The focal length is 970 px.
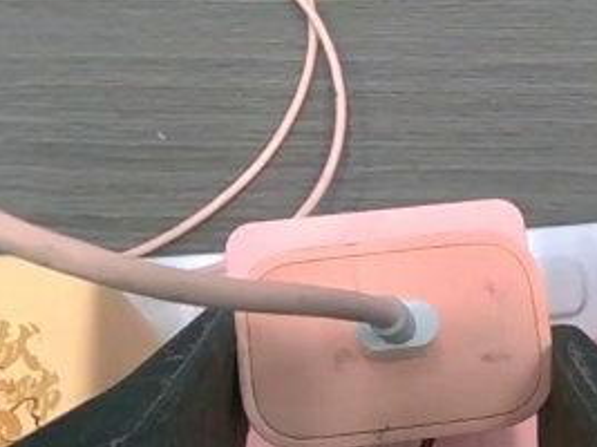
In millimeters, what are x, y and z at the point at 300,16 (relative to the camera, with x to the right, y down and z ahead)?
(2, -69, 324)

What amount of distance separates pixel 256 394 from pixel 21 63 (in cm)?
22.7

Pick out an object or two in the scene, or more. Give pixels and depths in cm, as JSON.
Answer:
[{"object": "pink cube-shaped plug", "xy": [311, 367], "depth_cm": 13.4}]

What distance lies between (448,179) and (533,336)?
0.163 m

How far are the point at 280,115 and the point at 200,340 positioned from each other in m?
0.181

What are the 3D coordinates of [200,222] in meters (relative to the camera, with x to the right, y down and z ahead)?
(-0.028, 0.000, 0.296)

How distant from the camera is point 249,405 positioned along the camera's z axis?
0.135 m

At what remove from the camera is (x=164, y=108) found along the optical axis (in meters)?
0.315

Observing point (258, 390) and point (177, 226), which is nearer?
point (258, 390)

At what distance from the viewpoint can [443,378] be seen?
0.131 meters

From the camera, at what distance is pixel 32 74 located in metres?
0.328

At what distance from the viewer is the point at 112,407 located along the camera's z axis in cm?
10.9

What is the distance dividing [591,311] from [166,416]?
0.157 metres

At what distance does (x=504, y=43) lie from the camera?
0.309m

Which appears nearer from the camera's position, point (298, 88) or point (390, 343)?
point (390, 343)

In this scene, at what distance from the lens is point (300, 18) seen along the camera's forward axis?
324 mm

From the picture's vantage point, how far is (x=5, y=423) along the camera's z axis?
18.3 cm
